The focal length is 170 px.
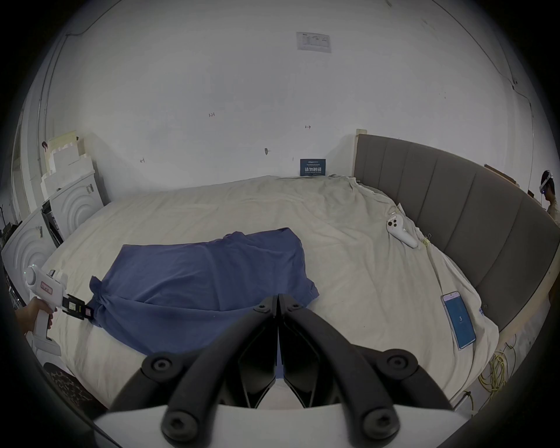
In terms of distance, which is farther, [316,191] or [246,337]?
[316,191]

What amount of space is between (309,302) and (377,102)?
1.298 m

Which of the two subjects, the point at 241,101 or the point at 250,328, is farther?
the point at 241,101

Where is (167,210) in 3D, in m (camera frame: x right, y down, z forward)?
(-0.554, -0.070, 0.689)

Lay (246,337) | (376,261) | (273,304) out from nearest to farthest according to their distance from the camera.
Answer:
1. (246,337)
2. (273,304)
3. (376,261)

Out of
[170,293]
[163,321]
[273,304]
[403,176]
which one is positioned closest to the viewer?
[273,304]

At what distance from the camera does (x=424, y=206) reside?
422 mm

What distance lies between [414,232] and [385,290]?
26.3 centimetres

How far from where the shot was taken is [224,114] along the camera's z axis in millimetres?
856

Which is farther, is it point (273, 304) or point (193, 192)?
point (193, 192)

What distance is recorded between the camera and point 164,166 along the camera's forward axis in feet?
3.215

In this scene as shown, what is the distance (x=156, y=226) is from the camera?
1.830 feet

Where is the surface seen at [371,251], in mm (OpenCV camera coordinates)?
(246, 73, 402)

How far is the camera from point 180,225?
22.22 inches

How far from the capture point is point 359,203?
2.059 ft

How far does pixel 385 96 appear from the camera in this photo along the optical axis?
789mm

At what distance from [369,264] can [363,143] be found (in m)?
0.777

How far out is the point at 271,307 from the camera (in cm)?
8.8

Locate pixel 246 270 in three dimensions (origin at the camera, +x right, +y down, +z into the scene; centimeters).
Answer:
(-7.7, 10.5, 36.6)

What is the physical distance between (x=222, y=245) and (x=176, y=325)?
235mm

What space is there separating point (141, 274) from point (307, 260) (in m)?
0.467

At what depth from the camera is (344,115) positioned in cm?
89.0

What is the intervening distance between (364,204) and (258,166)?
0.721 meters
